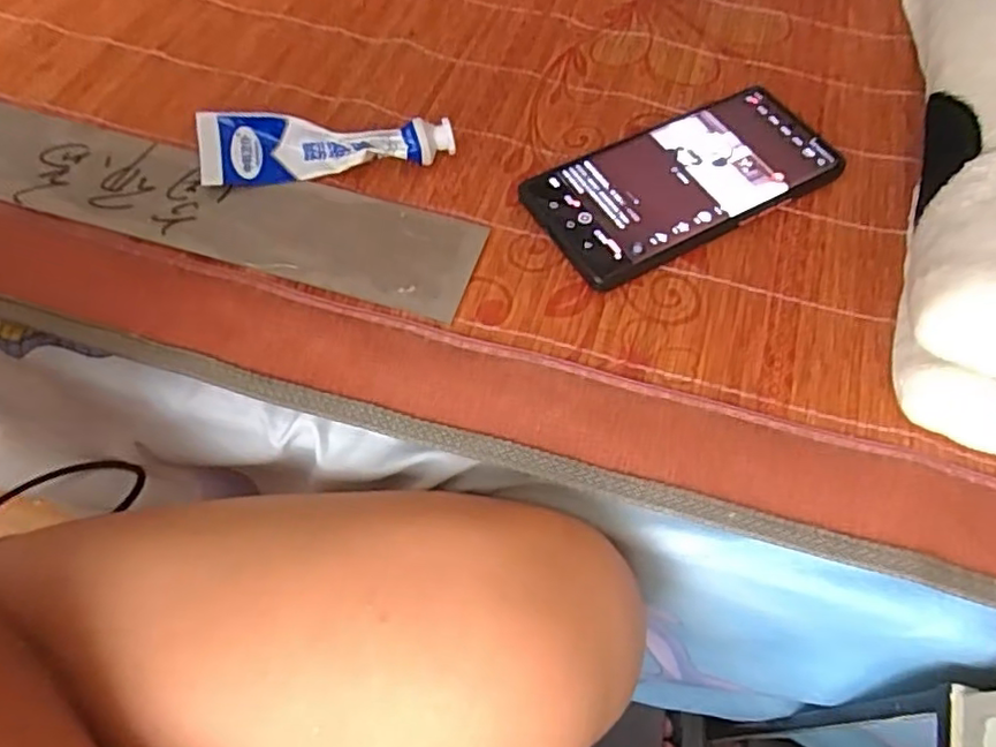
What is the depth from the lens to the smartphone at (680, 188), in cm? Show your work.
Opposite edges: (552, 241), (808, 126)
Real span parallel to the image plane ≈ 14.7 cm
Span in the image = √((808 - 552)² + (241 - 126)²) = 281 px
Focal length ≈ 690 px
Depth = focal length · real span / span in the image = 690 · 14.7 / 281 = 36.1 cm
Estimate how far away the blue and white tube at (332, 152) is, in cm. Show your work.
Opposite edges: (197, 149), (456, 149)
Real span parallel to the image plane ≈ 13.3 cm
Span in the image = 456 - 197 = 259 px
Depth = focal length · real span / span in the image = 690 · 13.3 / 259 = 35.4 cm
